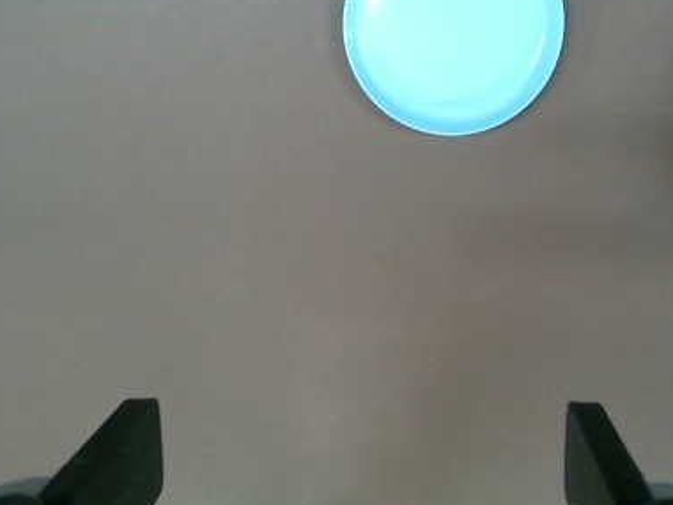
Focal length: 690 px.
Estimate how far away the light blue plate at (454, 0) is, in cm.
58.0
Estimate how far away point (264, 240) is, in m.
0.643
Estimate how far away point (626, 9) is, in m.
0.586
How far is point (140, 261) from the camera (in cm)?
65.3
